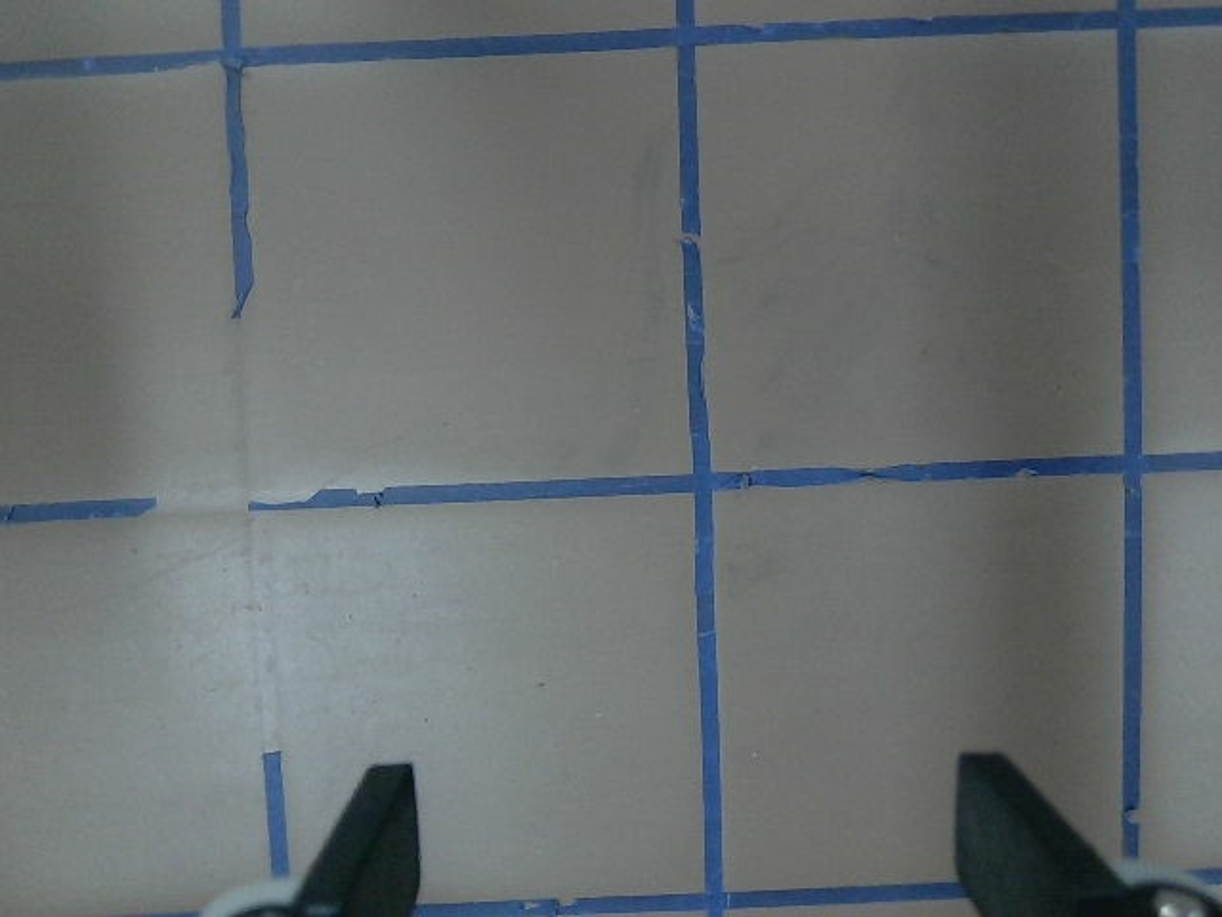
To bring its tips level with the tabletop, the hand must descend 32.8 centimeters.
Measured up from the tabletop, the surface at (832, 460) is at 0.0 centimeters.
